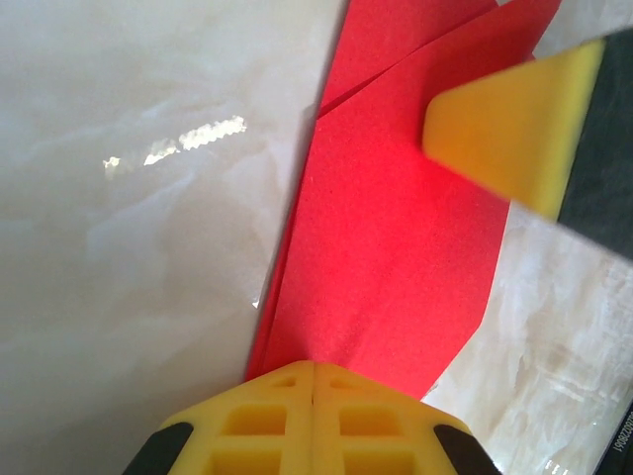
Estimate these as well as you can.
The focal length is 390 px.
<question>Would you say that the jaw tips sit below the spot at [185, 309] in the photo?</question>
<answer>yes</answer>
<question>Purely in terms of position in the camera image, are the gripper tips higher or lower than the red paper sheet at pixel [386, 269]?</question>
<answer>lower</answer>
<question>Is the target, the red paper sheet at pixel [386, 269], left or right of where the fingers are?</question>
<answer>right</answer>
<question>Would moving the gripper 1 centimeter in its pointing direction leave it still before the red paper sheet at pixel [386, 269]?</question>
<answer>yes</answer>
